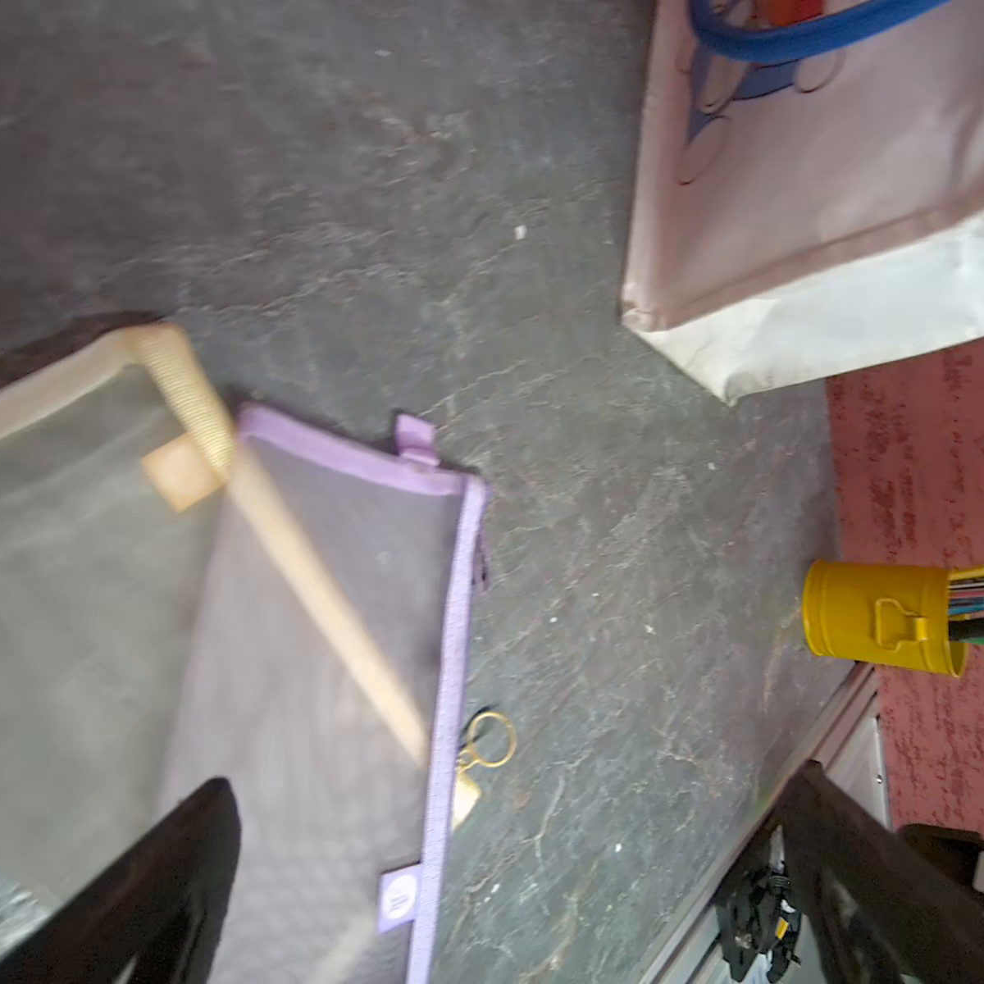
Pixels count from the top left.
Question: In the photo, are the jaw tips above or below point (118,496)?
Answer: below

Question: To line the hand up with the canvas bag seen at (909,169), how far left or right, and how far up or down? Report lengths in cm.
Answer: right by 18.5 centimetres, up by 9.6 centimetres

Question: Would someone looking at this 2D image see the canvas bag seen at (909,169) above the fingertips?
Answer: yes

